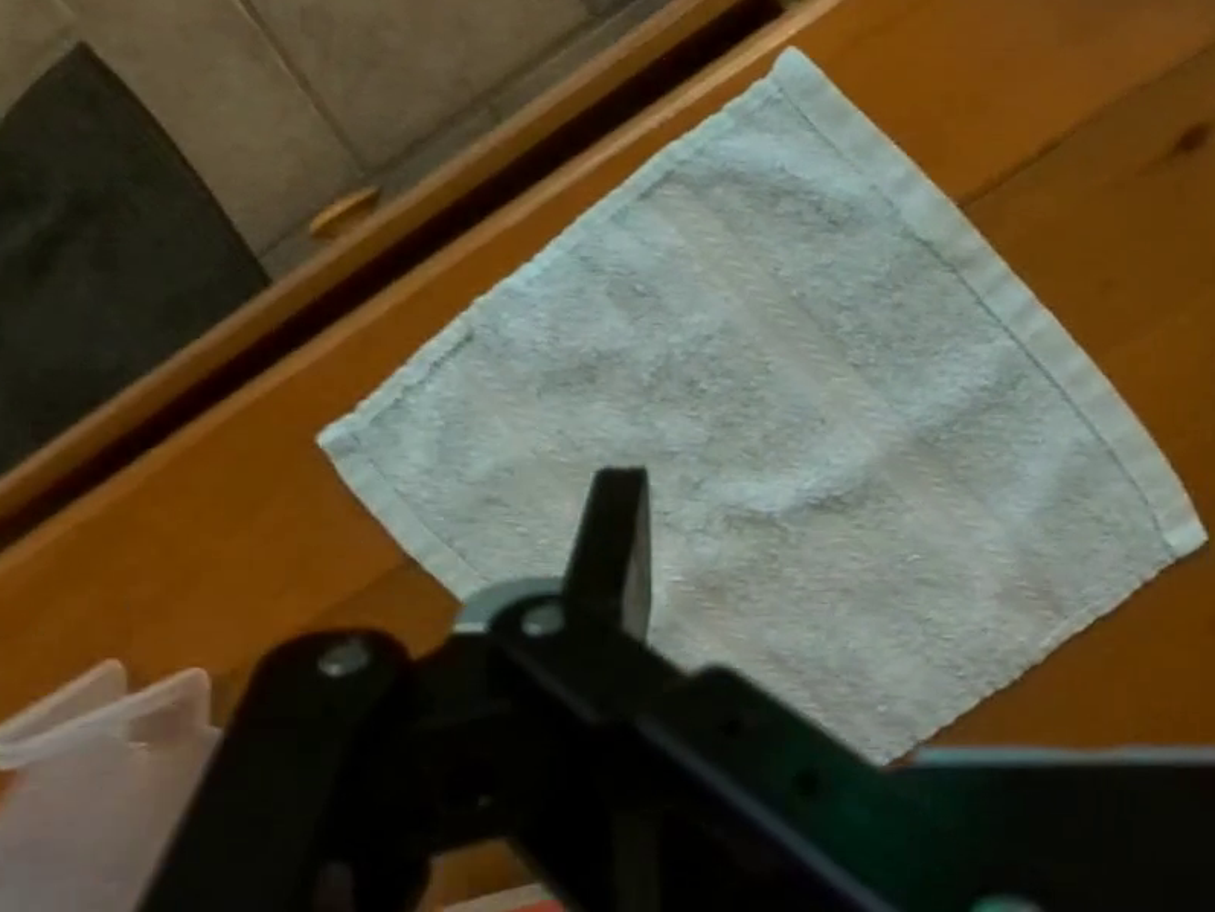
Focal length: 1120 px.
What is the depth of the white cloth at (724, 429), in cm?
41.7
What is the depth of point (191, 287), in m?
1.283
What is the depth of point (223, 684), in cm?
42.6
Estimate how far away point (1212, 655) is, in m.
0.422
